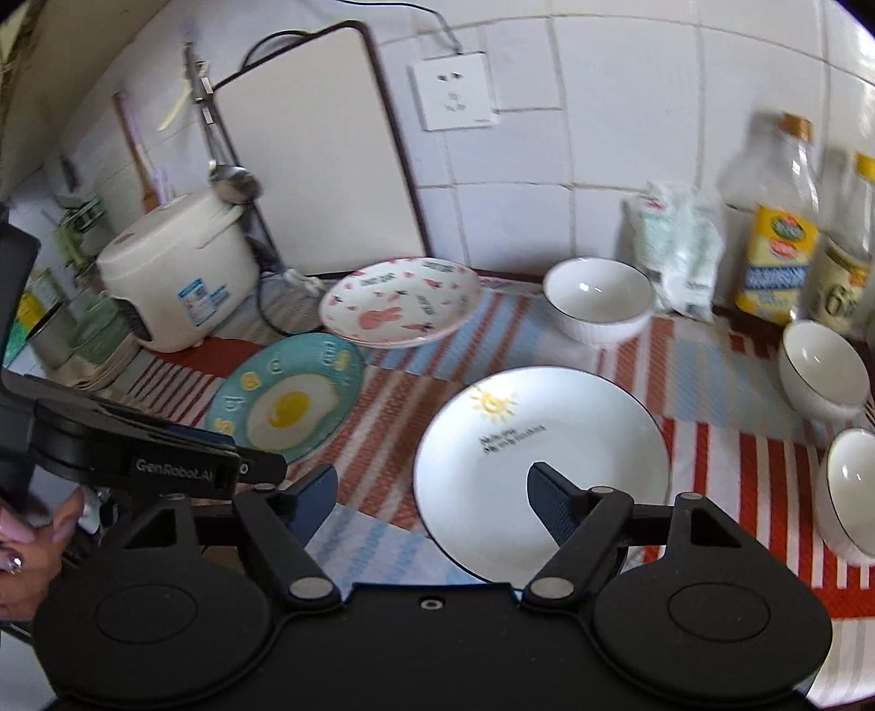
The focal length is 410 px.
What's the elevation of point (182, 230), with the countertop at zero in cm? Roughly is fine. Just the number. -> 18
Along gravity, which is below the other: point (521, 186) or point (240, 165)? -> point (521, 186)
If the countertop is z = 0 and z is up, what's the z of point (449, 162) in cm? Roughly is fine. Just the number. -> 16
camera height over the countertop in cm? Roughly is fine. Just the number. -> 30
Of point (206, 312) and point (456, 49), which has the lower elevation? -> point (206, 312)
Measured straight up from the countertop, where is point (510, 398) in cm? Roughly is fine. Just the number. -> 2
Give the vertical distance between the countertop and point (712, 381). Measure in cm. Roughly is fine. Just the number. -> 0
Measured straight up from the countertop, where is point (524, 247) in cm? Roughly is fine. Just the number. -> 4
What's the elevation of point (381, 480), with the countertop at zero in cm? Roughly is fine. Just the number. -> 0
